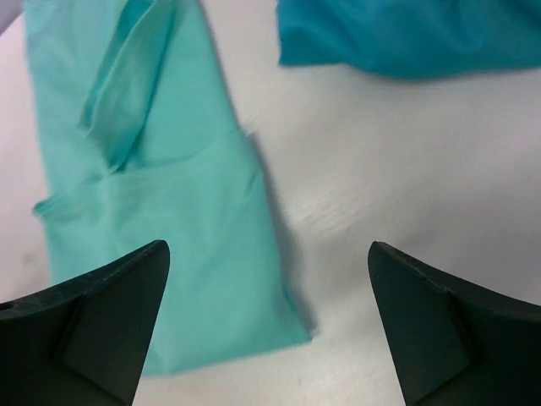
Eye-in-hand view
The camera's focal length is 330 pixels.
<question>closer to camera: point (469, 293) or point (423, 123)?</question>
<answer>point (469, 293)</answer>
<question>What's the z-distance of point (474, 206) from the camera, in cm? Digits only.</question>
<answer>21.0</answer>
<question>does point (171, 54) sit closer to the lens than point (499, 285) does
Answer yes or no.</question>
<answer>no</answer>
